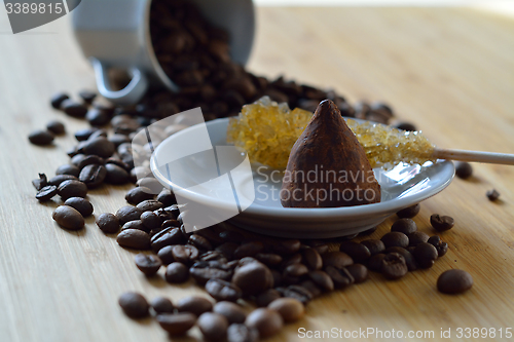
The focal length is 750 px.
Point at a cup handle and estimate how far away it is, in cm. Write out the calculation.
Location: (123, 92)
Edges: (95, 75), (144, 93)
Size in the image = √((144 − 95)² + (93 − 75)²) = 52 px
Actual size ≈ 2.8 cm
Distance = focal length × actual size ÷ size in the image = 750 × 2.8 ÷ 52 = 40.4 cm
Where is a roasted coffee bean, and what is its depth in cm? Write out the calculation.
Location: (253, 278)
Edges: (232, 278), (272, 278)
Size in the image = 272 − 232 = 40 px
Actual size ≈ 1.4 cm
Distance = focal length × actual size ÷ size in the image = 750 × 1.4 ÷ 40 = 26.2 cm
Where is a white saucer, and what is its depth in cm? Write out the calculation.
Location: (299, 219)
Edges: (155, 176), (441, 190)
Size in the image = √((441 − 155)² + (190 − 176)²) = 286 px
Actual size ≈ 10.6 cm
Distance = focal length × actual size ÷ size in the image = 750 × 10.6 ÷ 286 = 27.8 cm
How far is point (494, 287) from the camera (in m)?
0.274
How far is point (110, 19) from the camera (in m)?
0.403
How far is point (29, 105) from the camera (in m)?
0.422
